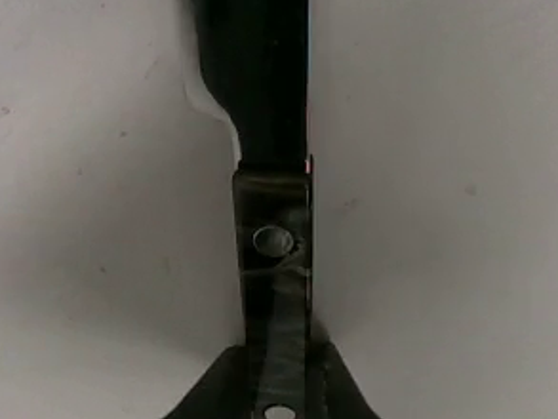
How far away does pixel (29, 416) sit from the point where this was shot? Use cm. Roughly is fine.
16 centimetres

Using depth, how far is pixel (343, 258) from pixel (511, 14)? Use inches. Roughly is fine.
2 inches

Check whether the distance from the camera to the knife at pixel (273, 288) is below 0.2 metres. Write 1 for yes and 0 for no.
1

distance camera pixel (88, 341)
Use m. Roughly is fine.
0.15 metres

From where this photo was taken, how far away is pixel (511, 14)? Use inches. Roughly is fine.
4 inches

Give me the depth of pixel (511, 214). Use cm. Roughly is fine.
12 centimetres

